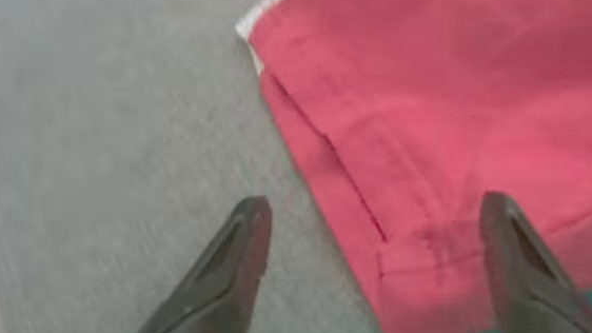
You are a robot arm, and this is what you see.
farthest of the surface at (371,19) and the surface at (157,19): The surface at (157,19).
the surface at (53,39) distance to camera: 10.1 in.
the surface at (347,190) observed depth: 5.8 in.
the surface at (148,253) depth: 7.0 in.
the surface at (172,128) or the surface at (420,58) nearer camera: The surface at (420,58).
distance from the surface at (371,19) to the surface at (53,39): 6.4 in.
